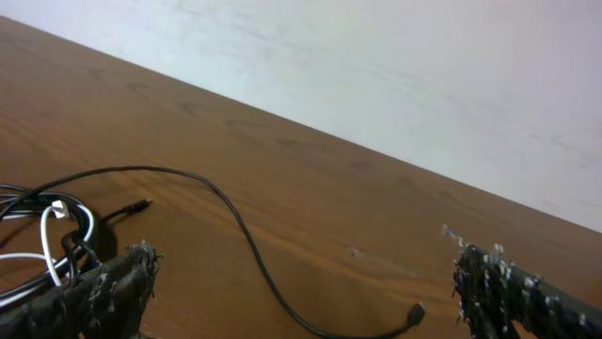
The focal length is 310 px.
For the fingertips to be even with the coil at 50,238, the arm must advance 14 centimetres.
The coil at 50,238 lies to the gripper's left.
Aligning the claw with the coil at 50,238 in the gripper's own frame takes 22 centimetres to the left and 10 centimetres down.
